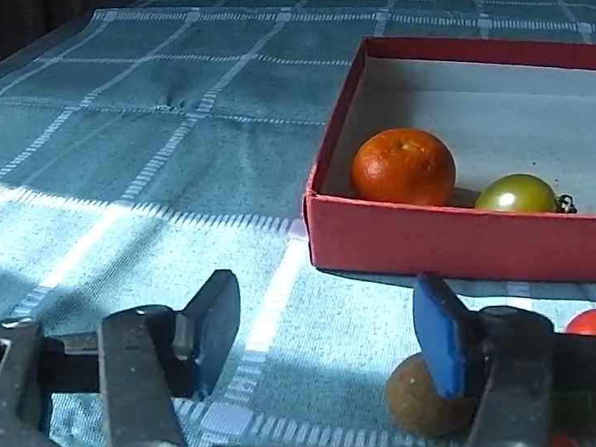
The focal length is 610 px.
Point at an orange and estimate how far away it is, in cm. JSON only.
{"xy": [401, 163], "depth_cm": 24.4}
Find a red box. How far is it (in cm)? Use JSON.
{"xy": [591, 119], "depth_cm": 33.8}
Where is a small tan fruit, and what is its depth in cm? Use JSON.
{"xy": [419, 410], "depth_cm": 15.3}
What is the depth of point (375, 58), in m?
0.381
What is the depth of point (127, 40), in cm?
52.9
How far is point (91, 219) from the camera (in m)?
0.267
